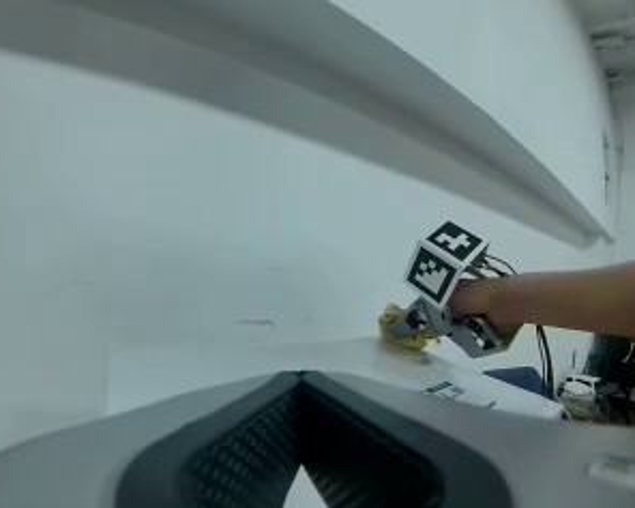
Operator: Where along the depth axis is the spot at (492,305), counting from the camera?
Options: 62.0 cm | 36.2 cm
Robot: 36.2 cm
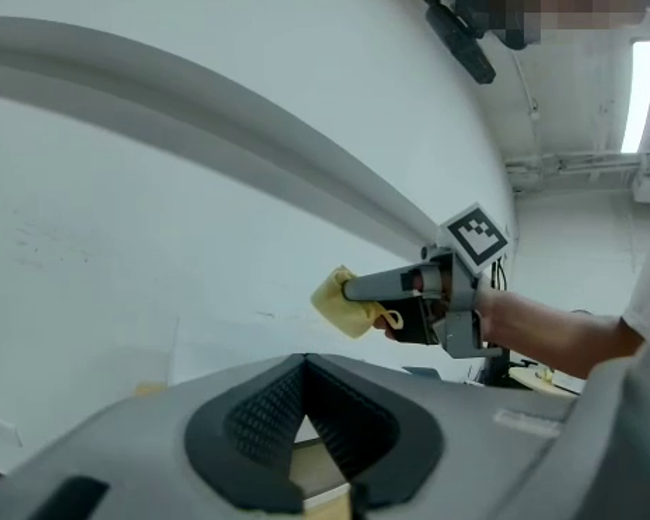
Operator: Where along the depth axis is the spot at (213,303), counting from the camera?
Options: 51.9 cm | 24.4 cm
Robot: 51.9 cm
